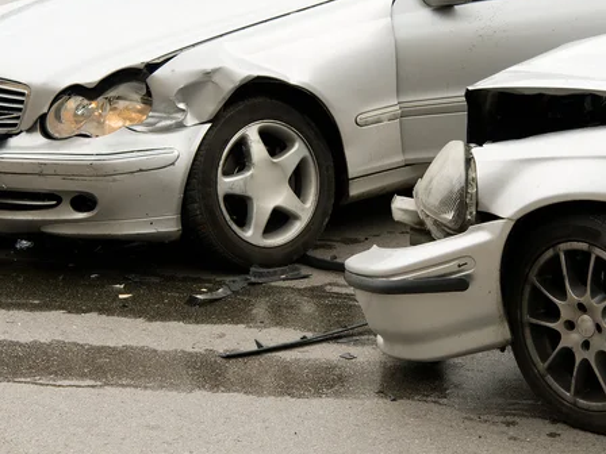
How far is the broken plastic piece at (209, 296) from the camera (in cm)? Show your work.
Opposite edges: (187, 301), (231, 290)
Real span ≈ 18.6 cm
Span in pixels = √((231 - 187)² + (301 - 290)²) = 45 px
Focal length ≈ 2050 px
Depth = focal length × real span / span in pixels = 2050 × 18.6 / 45 = 847.3 cm
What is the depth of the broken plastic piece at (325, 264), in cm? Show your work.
Opposite edges: (300, 259), (344, 267)
Real span ≈ 19.8 cm
Span in pixels = √((344 - 300)² + (267 - 259)²) = 45 px
Depth = focal length × real span / span in pixels = 2050 × 19.8 / 45 = 902.0 cm
